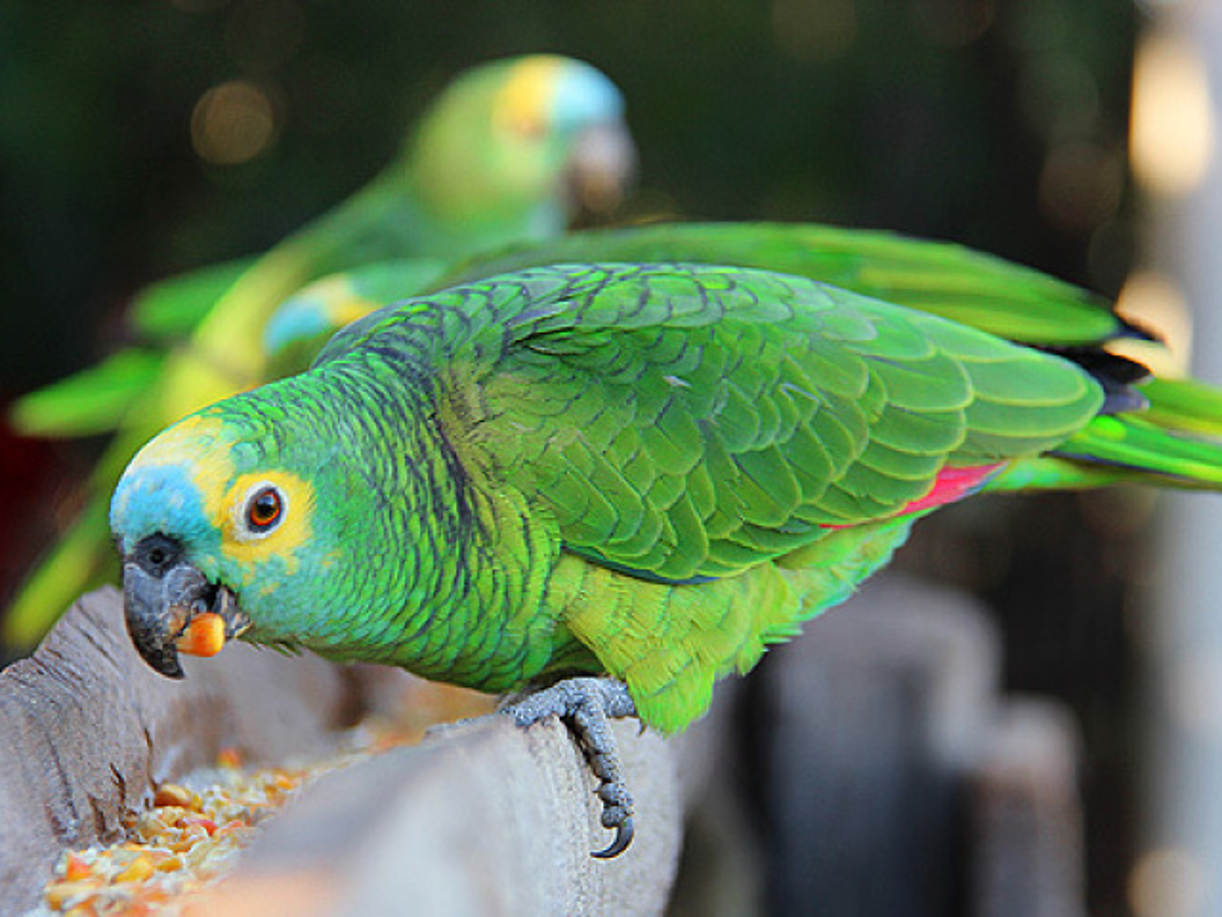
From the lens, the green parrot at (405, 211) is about 704 millimeters away.
